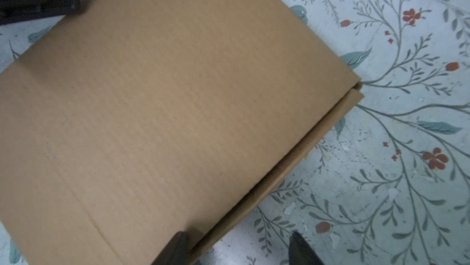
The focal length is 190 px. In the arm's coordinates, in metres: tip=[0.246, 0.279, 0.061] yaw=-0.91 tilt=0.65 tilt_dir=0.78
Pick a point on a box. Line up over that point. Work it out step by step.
Box: pixel (159, 112)
Going straight down, the gripper lands at: (242, 217)
Gap right in the image ≈ -0.042 m
Gap up in the image ≈ 0.063 m
Image right, in the arm's axes = (cos(yaw), sin(yaw)) = (cos(-0.91), sin(-0.91)) = (0.614, -0.790)
Image up, in the arm's axes = (-sin(yaw), cos(yaw)) = (0.790, 0.614)
Move = gap right · image right + gap up · image up = -0.042 · (0.614, -0.790) + 0.063 · (0.790, 0.614) = (0.024, 0.072) m
Goal = tip + move = (0.246, 0.279) + (0.024, 0.072) = (0.270, 0.351) m
Distance to move = √(0.024² + 0.072²) = 0.076 m
Lined up before the move (within 0.02 m)? 0.076 ≥ 0.02, so no
